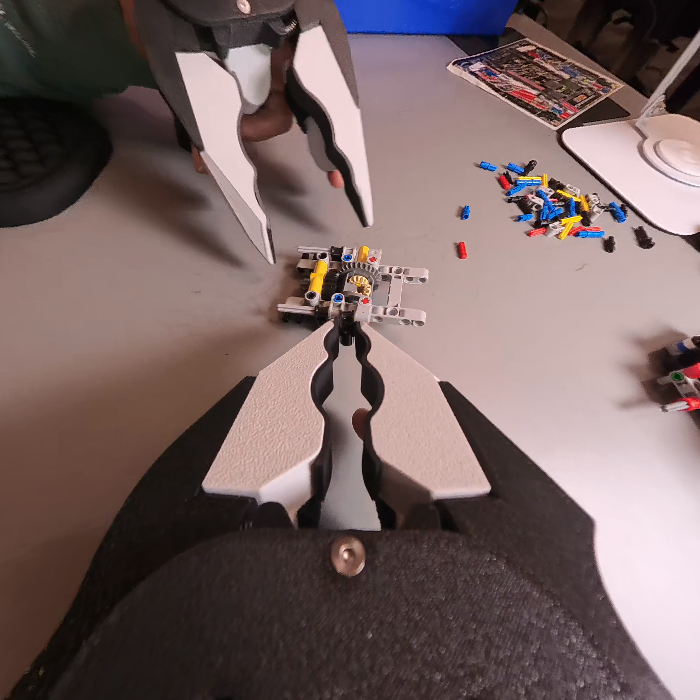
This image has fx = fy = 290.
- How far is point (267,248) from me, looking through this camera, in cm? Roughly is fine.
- Roughly 18 cm from the viewpoint.
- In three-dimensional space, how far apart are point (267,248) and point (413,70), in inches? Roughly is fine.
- My estimate is 14 in.
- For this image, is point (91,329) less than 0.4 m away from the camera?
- Yep.
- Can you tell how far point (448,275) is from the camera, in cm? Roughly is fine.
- Somewhere near 22 cm.
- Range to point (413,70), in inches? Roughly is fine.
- 14 in.
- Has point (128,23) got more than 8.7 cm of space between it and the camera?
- Yep.
